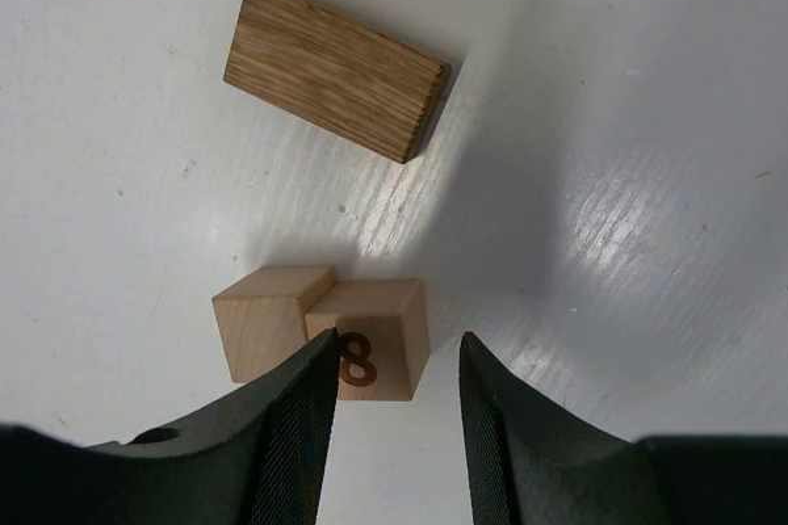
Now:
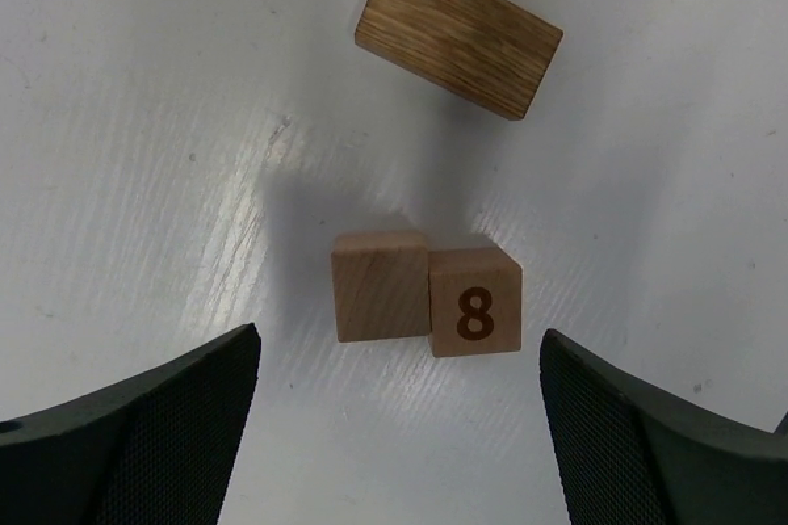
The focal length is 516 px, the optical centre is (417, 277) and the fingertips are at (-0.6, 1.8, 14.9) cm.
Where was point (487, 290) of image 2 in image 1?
[365, 336]
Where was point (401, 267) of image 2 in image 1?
[275, 313]
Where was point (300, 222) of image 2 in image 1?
[216, 256]
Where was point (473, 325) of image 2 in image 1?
[355, 371]
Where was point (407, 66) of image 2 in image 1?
[282, 107]
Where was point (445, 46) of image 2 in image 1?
[312, 87]
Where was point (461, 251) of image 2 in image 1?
[372, 282]
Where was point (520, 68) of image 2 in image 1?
[395, 108]
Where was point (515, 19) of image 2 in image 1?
[385, 52]
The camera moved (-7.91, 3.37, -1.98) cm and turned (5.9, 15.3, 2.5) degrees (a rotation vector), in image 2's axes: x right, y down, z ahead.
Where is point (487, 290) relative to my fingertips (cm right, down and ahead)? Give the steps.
Match in image 1: (365, 336)
Lens distortion: small
With the camera's turn undone = (365, 336) rotated by (-5.9, -15.3, -2.5) degrees = (220, 402)
Shift in x = 220 − 487 = -267 px
Pixels from centre = 220 − 417 = -197 px
Depth = (focal length × move right − pixels from centre × move ahead) / shift = (516 × (-7.91) − (-197) × (-1.98)) / (-267) = (-4081.56 − 390.06) / (-267) = -4471.62 / (-267) = 16.7 cm
Right of the camera = (x − centre x) × depth / focal length = (487 − 417) × 16.7 / 516 = 2.3 cm
Down from the camera = (y − centre y) × depth / focal length = (290 − 277) × 16.7 / 516 = 0.4 cm
From the fingertips = (right, down, depth) − fingertips = (2.3, 0.4, 16.7) − (-0.6, 1.8, 14.9) = (2.9, -1.4, 1.8) cm
Would closing now pinch that exact spot? no
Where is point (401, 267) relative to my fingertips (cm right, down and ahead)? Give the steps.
Match in image 1: (275, 313)
Lens distortion: small
With the camera's turn undone = (275, 313) rotated by (-5.9, -15.3, -2.5) degrees = (111, 385)
Shift in x = 111 − 401 = -290 px
Pixels from centre = 111 − 417 = -306 px
Depth = (focal length × move right − pixels from centre × move ahead) / shift = (516 × (-7.91) − (-306) × (-1.98)) / (-290) = (-4081.56 − 605.88) / (-290) = -4687.44 / (-290) = 16.2 cm
Right of the camera = (x − centre x) × depth / focal length = (401 − 417) × 16.2 / 516 = -0.5 cm
Down from the camera = (y − centre y) × depth / focal length = (267 − 277) × 16.2 / 516 = -0.3 cm
From the fingertips = (right, down, depth) − fingertips = (-0.5, -0.3, 16.2) − (-0.6, 1.8, 14.9) = (0.1, -2.1, 1.3) cm
Would closing now pinch that exact spot? no
